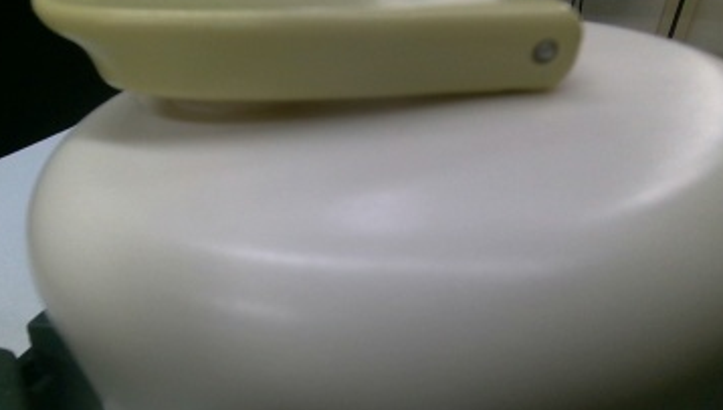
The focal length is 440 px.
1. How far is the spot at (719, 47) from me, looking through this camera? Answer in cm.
I'd estimate 109.9 cm.
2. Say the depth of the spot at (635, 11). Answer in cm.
I'd say 114.6 cm.
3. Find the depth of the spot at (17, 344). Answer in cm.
The depth is 19.0 cm.
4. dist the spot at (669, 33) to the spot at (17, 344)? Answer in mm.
1405 mm or so.
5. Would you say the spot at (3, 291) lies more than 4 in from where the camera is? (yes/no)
yes
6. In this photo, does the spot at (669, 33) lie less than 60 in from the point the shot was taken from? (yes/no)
yes
